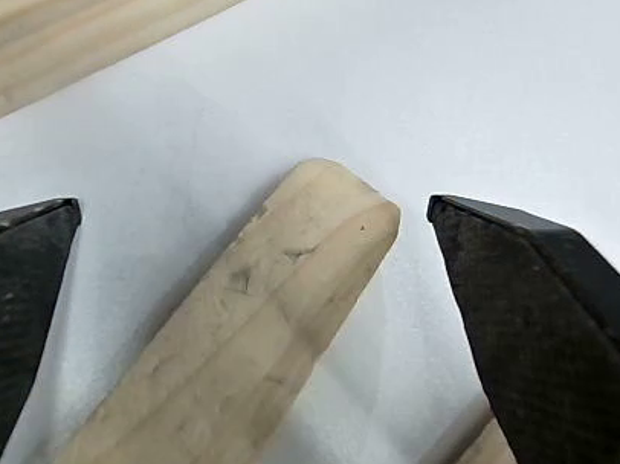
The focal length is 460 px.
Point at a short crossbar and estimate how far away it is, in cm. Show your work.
Position in the image: (240, 318)
Endpoints: (151, 342), (269, 436)
Apparent size = sqrt((269 - 151)^2 + (436 - 342)^2) = 151 px
True size ≈ 2.8 cm
Distance = focal length * true size / apparent size = 460 * 2.8 / 151 = 8.5 cm
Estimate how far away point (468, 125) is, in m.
0.124
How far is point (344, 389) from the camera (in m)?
0.095
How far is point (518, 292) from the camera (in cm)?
6.8
